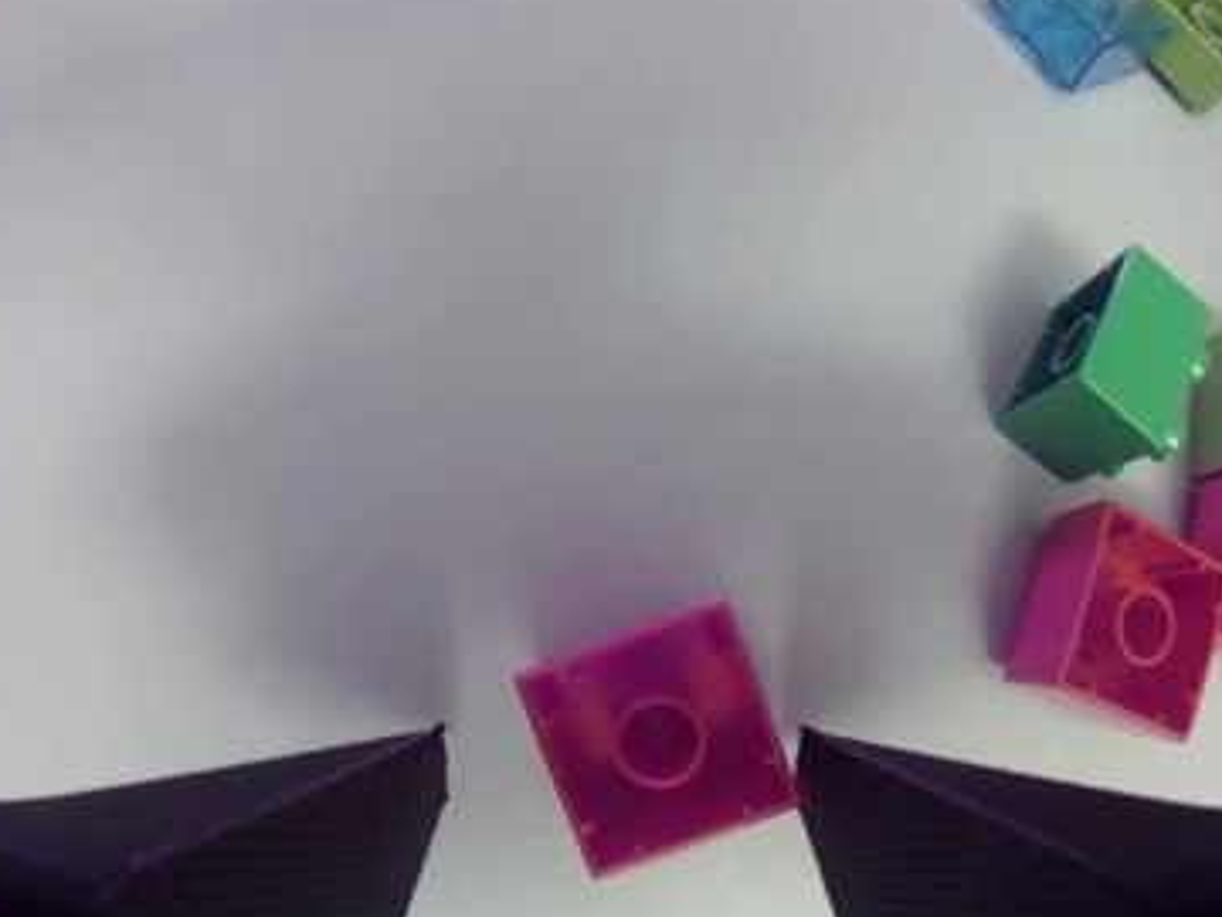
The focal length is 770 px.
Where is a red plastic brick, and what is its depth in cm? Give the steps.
Location: (643, 708)
Endpoints: (554, 777), (761, 702)
Size in the image = √((761 - 554)² + (777 - 702)²) = 220 px
Actual size ≈ 3.1 cm
Depth = focal length × actual size / size in the image = 770 × 3.1 / 220 = 10.8 cm
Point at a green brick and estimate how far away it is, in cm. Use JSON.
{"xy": [1118, 354], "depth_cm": 10.0}
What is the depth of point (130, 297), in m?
0.14
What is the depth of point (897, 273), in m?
0.13
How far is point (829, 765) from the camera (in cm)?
10.0
